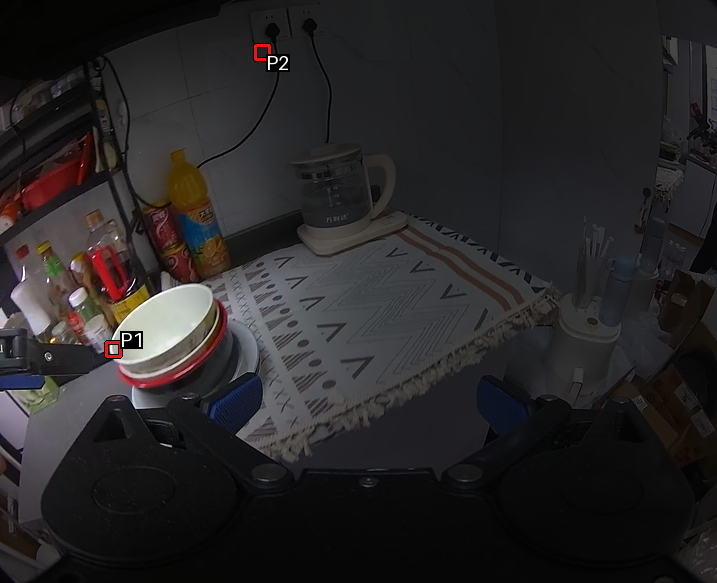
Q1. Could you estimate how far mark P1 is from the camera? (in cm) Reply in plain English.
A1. It's 30.1 centimeters away.

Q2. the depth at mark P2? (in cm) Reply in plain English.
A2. Looks like 53.8 centimeters.

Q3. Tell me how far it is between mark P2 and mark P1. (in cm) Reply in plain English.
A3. The distance is about 62.7 centimeters.

